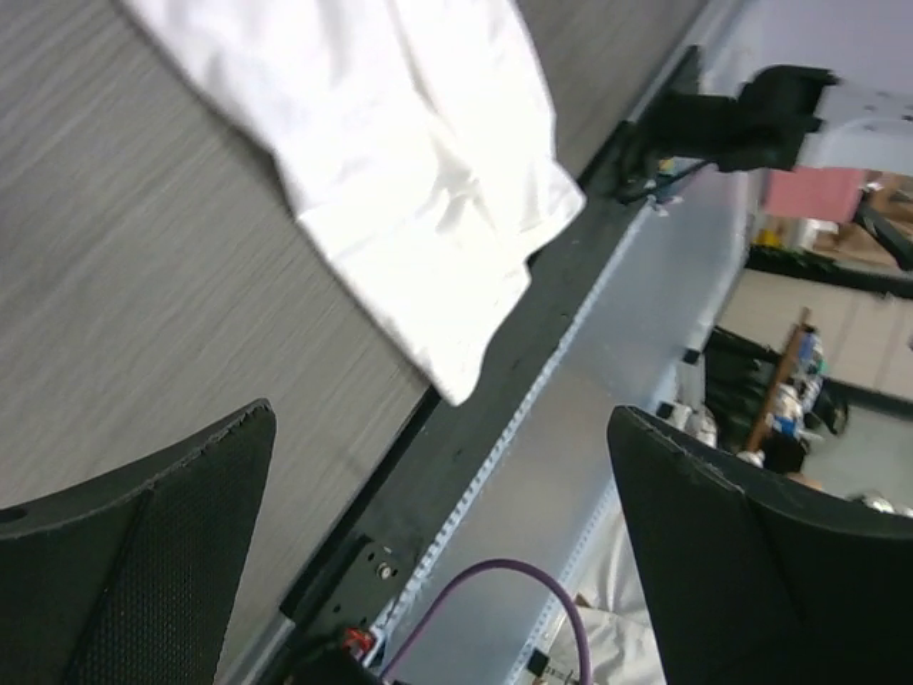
**Question:** Quick one: depth of the cloth located at (x=401, y=113)? Measure in centimeters.
**Answer:** 30.5

**Question:** is the cloth located at (x=401, y=113) more right than the gripper fingers
**Answer:** no

